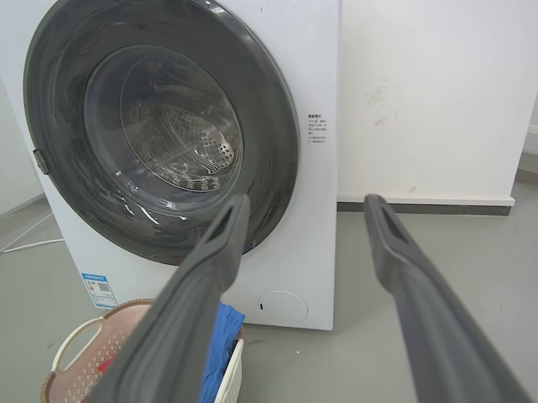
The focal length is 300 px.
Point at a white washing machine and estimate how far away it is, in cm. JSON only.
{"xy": [170, 72], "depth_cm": 47.9}
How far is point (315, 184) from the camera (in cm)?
51.4
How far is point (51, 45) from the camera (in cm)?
44.1
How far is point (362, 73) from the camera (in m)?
0.99
